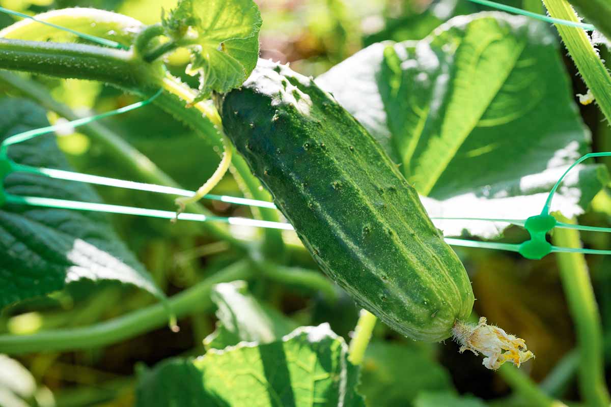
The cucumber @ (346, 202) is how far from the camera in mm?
328 mm.

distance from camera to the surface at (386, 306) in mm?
Around 319 mm.

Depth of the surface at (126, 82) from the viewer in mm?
The surface at (126, 82) sits about 365 mm away.

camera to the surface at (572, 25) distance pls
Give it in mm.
Roughly 328 mm from the viewpoint.

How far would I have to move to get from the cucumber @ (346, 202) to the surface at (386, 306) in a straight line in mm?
~38 mm

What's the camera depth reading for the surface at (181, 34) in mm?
340 mm or so.

